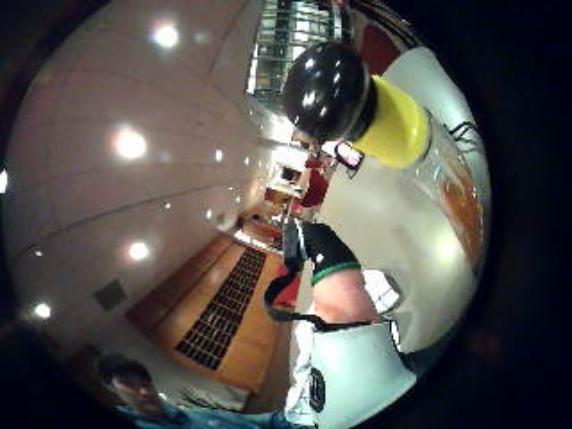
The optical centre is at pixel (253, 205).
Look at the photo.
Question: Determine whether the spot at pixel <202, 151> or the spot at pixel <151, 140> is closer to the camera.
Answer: The spot at pixel <151, 140>

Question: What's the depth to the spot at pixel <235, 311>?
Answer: 8.8 ft

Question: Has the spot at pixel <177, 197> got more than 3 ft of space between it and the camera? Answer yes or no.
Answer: Yes

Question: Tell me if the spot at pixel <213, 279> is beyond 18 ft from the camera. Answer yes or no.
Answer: No

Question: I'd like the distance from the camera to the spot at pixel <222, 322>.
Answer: 7.7 ft

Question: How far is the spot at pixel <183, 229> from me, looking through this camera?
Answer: 10.0 ft

